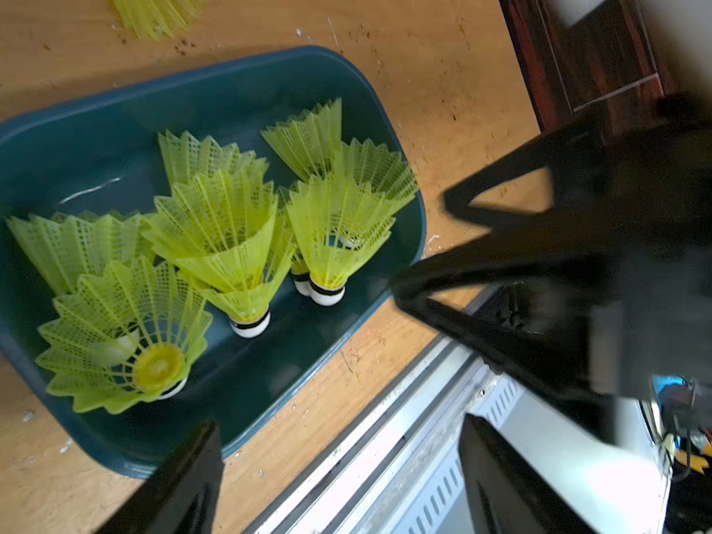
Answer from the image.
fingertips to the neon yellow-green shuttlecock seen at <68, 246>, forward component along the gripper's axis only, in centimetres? 6.7
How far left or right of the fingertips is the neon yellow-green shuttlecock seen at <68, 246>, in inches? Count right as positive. -4.6
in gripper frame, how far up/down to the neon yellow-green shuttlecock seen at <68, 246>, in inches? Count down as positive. -0.9
